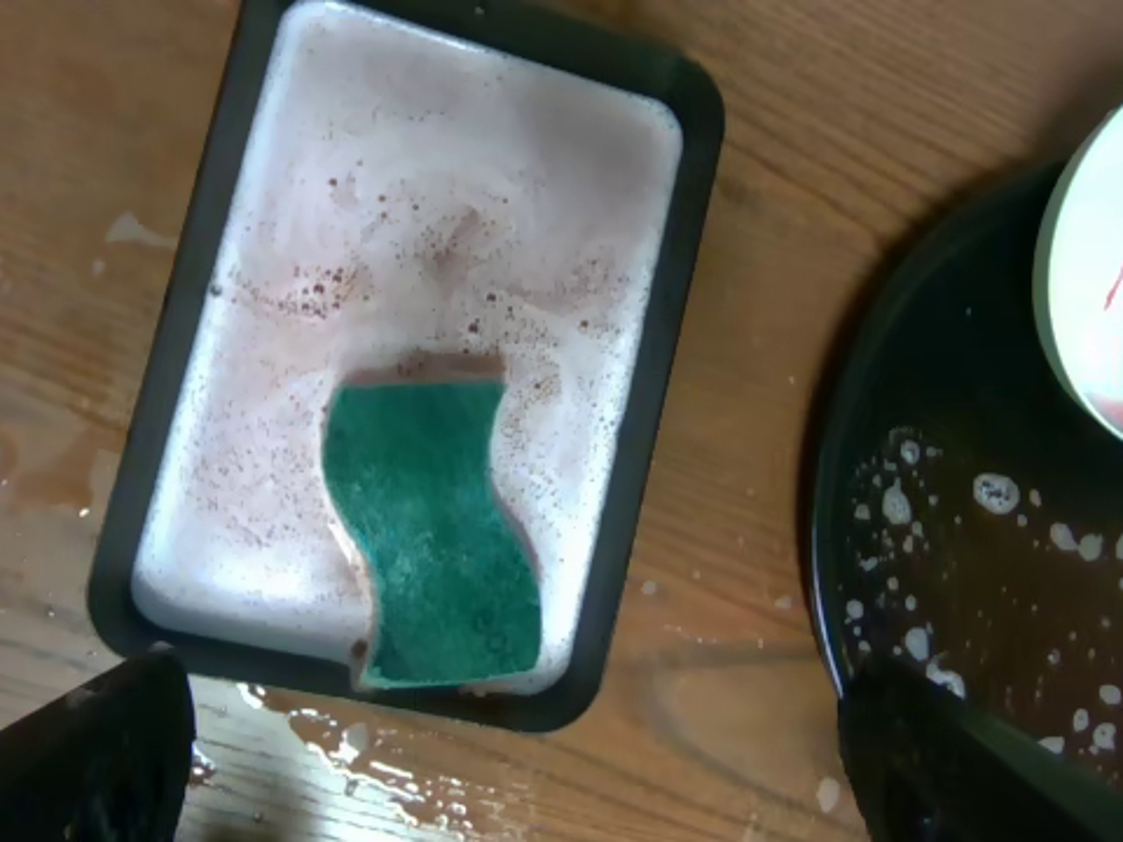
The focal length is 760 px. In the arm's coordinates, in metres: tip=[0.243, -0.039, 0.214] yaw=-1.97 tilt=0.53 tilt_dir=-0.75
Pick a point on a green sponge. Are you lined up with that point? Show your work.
Green sponge: pixel (405, 457)
Spot straight below the gripper: (412, 533)
Error right in the image: about -0.003 m
Error up in the image: about 0.028 m
Image right, in the arm's axes = (cos(yaw), sin(yaw)) = (cos(-1.97), sin(-1.97)) = (-0.389, -0.921)
Image up, in the arm's axes = (-sin(yaw), cos(yaw)) = (0.921, -0.389)
Move = error right * image right + error up * image up = -0.003 * (-0.389, -0.921) + 0.028 * (0.921, -0.389) = (0.027, -0.008) m
Goal = tip + move = (0.243, -0.039) + (0.027, -0.008) = (0.270, -0.047) m
Distance to move = sqrt(0.027^2 + (-0.008)^2) = 0.028 m
Lined up (within 0.02 m)? 0.028 >= 0.02, so no
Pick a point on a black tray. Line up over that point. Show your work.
Black tray: pixel (946, 384)
Spot straight below the gripper: (412, 533)
Error right in the image: about 0.247 m
Error up in the image: about 0.063 m
Image right, in the arm's axes = (cos(yaw), sin(yaw)) = (cos(-1.97), sin(-1.97)) = (-0.389, -0.921)
Image up, in the arm's axes = (-sin(yaw), cos(yaw)) = (0.921, -0.389)
Move = error right * image right + error up * image up = 0.247 * (-0.389, -0.921) + 0.063 * (0.921, -0.389) = (-0.038, -0.252) m
Goal = tip + move = (0.243, -0.039) + (-0.038, -0.252) = (0.205, -0.291) m
Distance to move = sqrt((-0.038)^2 + (-0.252)^2) = 0.255 m
Already lined up (within 0.02 m)? 0.255 >= 0.02, so no
